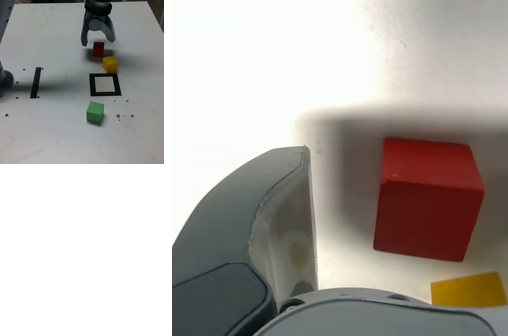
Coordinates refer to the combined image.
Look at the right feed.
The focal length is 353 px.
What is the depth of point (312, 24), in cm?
15.3
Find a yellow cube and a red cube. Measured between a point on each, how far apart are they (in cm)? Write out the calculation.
Yellow cube: at (470, 288), depth ≈ 20.5 cm
Red cube: at (428, 199), depth ≈ 14.5 cm
Difference in the image plane ≈ 7.2 cm
Depth difference = 20.5 − 14.5 = 6.0 cm
Total distance = √(difference in the image plane² + depth difference²) = √(7.2² + 6.0²) = 9.4 cm
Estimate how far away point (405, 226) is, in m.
0.15
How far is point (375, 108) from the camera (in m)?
0.17
